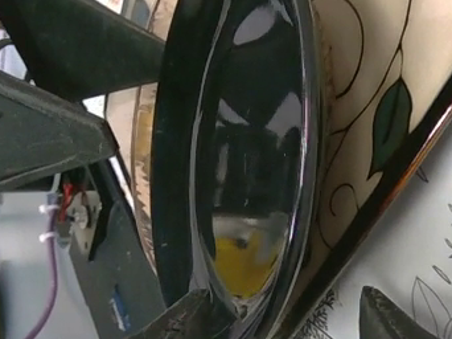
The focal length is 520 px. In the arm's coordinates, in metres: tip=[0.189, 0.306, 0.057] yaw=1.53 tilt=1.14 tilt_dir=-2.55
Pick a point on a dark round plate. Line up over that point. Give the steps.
Dark round plate: at (238, 109)
Spot straight below the gripper: (285, 300)
Gap right in the image ≈ -0.054 m
Gap up in the image ≈ 0.064 m
Image right, in the arm's axes = (cos(yaw), sin(yaw)) = (cos(1.53), sin(1.53)) = (0.041, 0.999)
Image up, in the arm's axes = (-sin(yaw), cos(yaw)) = (-0.999, 0.041)
Move = gap right * image right + gap up * image up = -0.054 * (0.041, 0.999) + 0.064 * (-0.999, 0.041) = (-0.066, -0.051) m
Target = tip + move = (0.189, 0.306) + (-0.066, -0.051) = (0.123, 0.255) m
Distance to move = sqrt((-0.066)^2 + (-0.051)^2) = 0.083 m
Lined up to begin with (within 0.02 m)? 0.083 >= 0.02, so no
